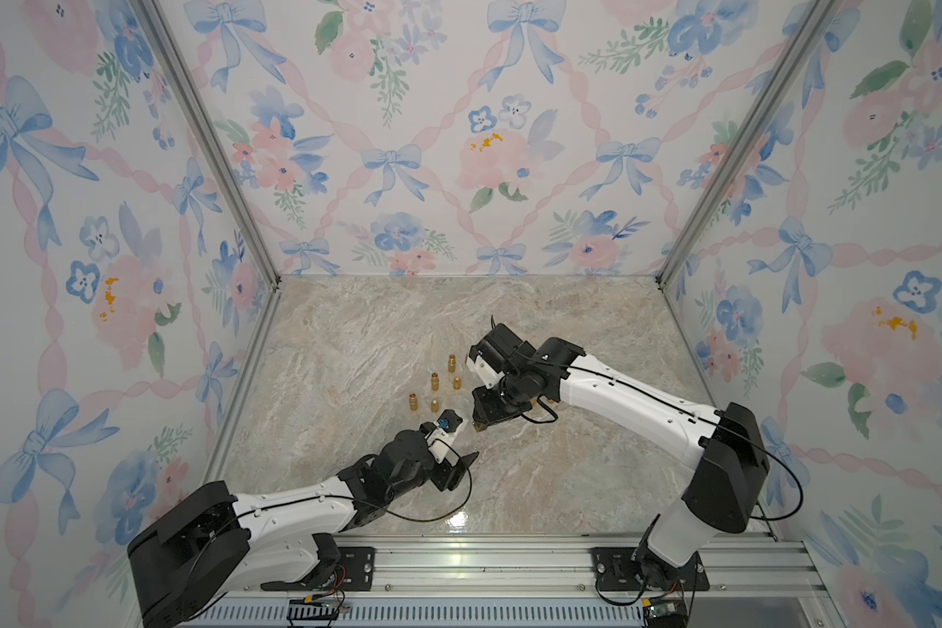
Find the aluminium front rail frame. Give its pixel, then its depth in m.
(582, 583), 0.741 m
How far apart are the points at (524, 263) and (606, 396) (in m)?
0.765
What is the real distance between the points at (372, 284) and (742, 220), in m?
0.961
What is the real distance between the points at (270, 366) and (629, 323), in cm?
96.5
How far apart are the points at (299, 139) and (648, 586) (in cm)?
114.8
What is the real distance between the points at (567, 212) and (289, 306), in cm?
81.5
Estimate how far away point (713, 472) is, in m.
0.430
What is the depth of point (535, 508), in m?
0.831
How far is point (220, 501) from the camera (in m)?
0.461
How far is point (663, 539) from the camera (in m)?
0.618
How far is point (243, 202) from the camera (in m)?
1.050
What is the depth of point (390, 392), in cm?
99.3
